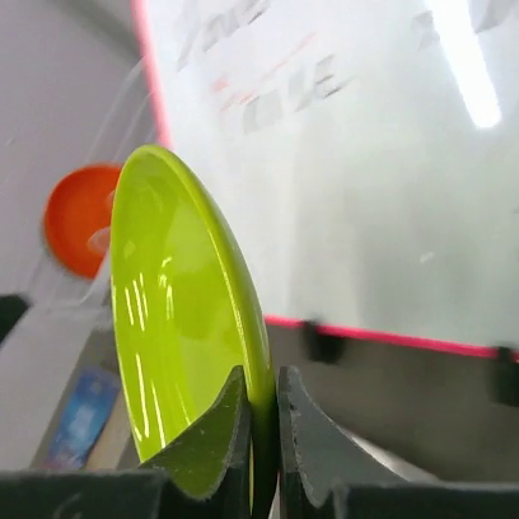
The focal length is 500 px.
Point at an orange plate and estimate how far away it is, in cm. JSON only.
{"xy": [80, 202], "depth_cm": 62.9}
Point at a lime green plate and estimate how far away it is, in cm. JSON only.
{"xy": [187, 317], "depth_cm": 20.8}
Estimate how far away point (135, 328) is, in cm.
23.4
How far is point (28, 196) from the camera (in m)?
0.73
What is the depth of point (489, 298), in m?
0.26
